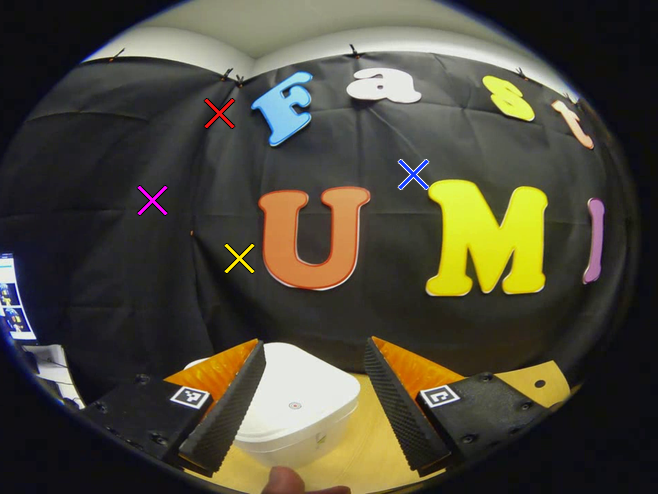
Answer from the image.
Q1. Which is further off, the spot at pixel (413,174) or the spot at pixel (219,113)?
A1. the spot at pixel (219,113)

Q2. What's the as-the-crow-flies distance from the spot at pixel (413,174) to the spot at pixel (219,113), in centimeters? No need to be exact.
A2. 82 cm

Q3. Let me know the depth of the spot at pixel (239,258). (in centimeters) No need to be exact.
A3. 61 cm

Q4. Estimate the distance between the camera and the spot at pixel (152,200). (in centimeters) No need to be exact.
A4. 54 cm

